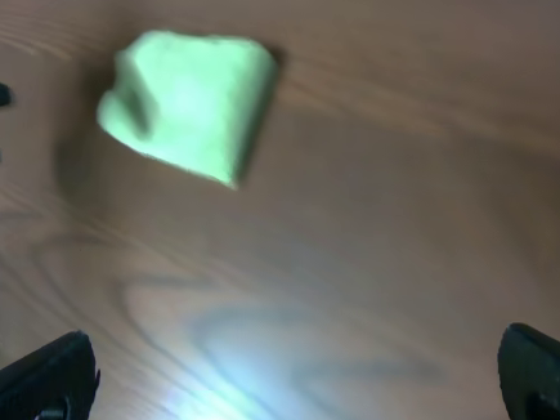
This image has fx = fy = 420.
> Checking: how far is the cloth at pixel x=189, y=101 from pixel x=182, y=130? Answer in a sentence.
The segment joining the cloth at pixel x=189, y=101 and pixel x=182, y=130 has a length of 2.8 centimetres.
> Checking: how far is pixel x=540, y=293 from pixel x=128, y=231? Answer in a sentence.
The segment joining pixel x=540, y=293 and pixel x=128, y=231 has a length of 35.6 centimetres.
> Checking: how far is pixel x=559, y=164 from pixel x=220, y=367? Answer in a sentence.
The segment joining pixel x=559, y=164 and pixel x=220, y=367 has a length of 31.0 centimetres.
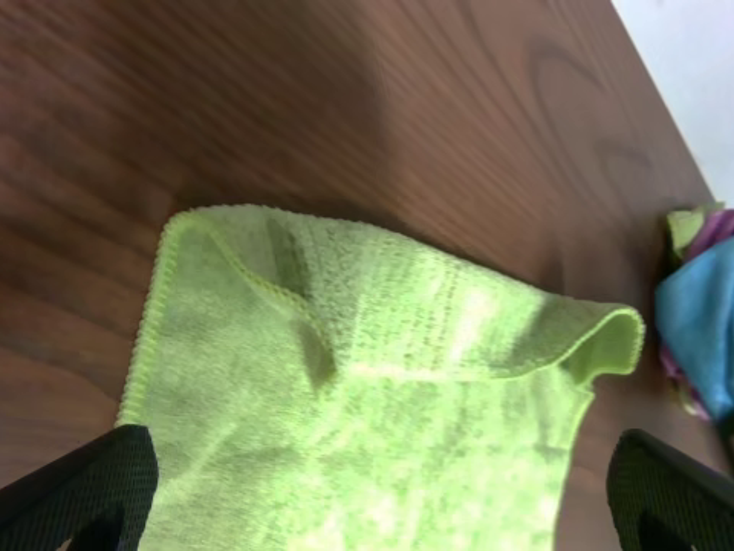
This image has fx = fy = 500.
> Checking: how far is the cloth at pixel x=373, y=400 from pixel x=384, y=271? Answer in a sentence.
The segment joining the cloth at pixel x=373, y=400 and pixel x=384, y=271 has a length of 5.8 centimetres.
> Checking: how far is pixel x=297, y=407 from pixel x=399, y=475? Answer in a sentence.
The segment joining pixel x=297, y=407 and pixel x=399, y=475 has a length of 7.1 centimetres.
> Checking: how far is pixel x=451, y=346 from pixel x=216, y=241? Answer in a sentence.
The segment joining pixel x=451, y=346 and pixel x=216, y=241 has a length of 13.0 centimetres.
